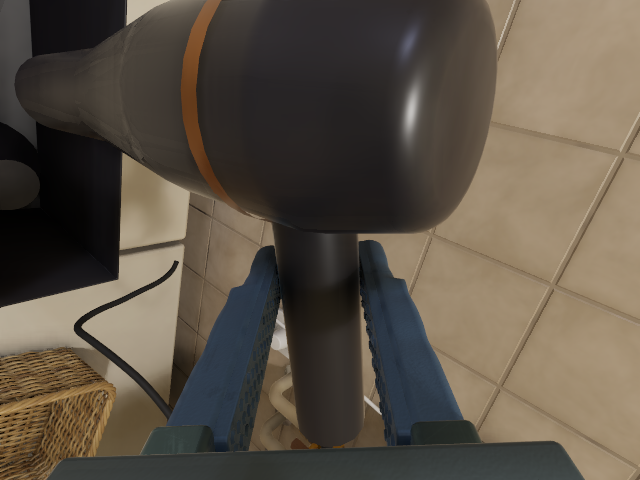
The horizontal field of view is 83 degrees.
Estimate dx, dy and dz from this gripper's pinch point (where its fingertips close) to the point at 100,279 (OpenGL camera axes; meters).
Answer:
(-0.223, -0.031, -0.201)

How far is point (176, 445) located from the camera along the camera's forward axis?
0.069 meters

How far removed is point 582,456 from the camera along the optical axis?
42.3 centimetres

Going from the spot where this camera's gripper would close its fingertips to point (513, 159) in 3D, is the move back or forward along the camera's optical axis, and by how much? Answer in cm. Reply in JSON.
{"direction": "forward", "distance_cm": 24.8}

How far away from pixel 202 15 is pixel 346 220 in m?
0.066

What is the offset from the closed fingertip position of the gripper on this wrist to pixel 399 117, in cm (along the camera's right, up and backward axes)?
(1.6, 3.4, 9.5)

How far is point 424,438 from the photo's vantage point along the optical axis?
68 mm

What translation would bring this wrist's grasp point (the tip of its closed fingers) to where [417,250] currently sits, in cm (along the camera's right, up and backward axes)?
(13.5, -0.6, -33.7)

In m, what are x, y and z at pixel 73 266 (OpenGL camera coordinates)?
(-0.257, -0.028, -0.379)

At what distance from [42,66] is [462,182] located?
0.236 meters

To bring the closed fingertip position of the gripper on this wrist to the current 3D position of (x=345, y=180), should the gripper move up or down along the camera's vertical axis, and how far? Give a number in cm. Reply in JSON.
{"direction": "up", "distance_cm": 2.3}

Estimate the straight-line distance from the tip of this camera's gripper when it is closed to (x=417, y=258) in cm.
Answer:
36.5

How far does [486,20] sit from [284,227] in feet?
0.266

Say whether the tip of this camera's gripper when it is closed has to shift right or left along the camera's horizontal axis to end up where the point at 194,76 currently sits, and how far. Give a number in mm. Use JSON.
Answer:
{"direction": "left", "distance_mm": 33}

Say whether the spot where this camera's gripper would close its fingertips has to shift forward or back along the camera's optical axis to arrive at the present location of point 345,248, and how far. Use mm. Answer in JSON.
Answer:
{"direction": "back", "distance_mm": 38}

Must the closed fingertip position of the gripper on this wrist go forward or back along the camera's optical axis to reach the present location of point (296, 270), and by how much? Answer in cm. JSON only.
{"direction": "back", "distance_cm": 3.7}

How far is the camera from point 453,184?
98mm

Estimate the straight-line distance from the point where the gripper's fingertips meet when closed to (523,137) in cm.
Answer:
35.3

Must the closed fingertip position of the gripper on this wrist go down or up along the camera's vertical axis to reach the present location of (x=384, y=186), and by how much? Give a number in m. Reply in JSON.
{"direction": "up", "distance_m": 0.021}

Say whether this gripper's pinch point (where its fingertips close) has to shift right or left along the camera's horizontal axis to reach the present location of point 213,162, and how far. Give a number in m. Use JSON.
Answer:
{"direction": "left", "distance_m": 0.031}
